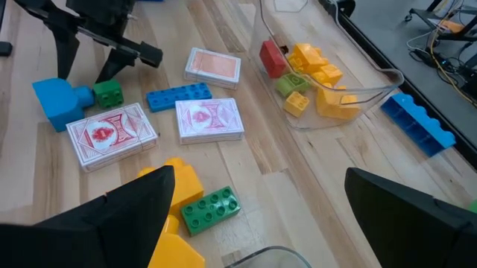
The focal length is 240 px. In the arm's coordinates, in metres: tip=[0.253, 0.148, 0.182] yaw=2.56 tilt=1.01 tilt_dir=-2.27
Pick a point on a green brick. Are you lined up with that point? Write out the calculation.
Green brick: at (218, 205)
Spot straight below the gripper: (214, 257)
Gap right in the image ≈ -0.001 m
Gap up in the image ≈ 0.051 m
Image right, in the arm's axes = (cos(yaw), sin(yaw)) = (cos(2.56), sin(2.56)) = (-0.836, 0.549)
Image up, in the arm's axes = (-sin(yaw), cos(yaw)) = (-0.549, -0.836)
Move = gap right * image right + gap up * image up = -0.001 * (-0.836, 0.549) + 0.051 * (-0.549, -0.836) = (-0.027, -0.043) m
New position = tip + move = (0.253, 0.148) + (-0.027, -0.043) = (0.226, 0.105) m
Length of the move = sqrt((-0.027)^2 + (-0.043)^2) = 0.051 m
Lined up (within 0.02 m)? 0.051 >= 0.02, so no
